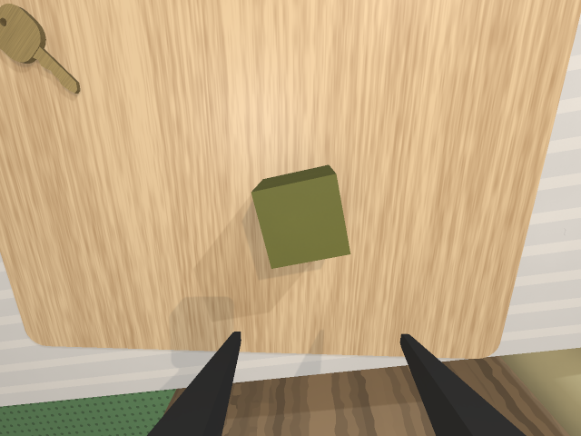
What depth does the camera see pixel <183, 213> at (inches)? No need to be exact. 7 inches
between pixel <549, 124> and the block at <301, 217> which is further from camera pixel <549, 124>
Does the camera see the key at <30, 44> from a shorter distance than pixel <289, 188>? nope
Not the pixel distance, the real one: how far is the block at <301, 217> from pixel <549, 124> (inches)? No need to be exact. 6 inches
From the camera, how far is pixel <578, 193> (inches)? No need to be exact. 7 inches
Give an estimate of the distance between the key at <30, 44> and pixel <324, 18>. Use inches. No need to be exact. 6 inches
